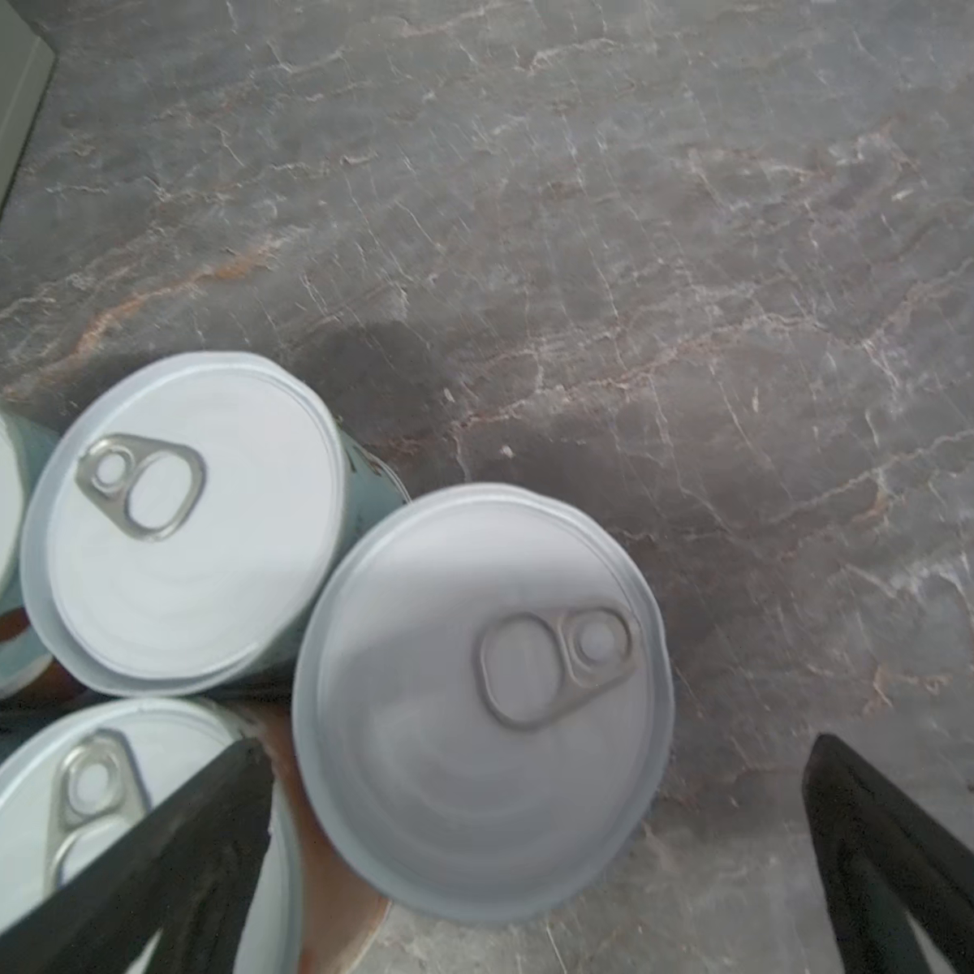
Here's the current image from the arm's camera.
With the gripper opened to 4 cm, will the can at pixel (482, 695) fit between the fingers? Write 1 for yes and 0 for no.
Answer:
0
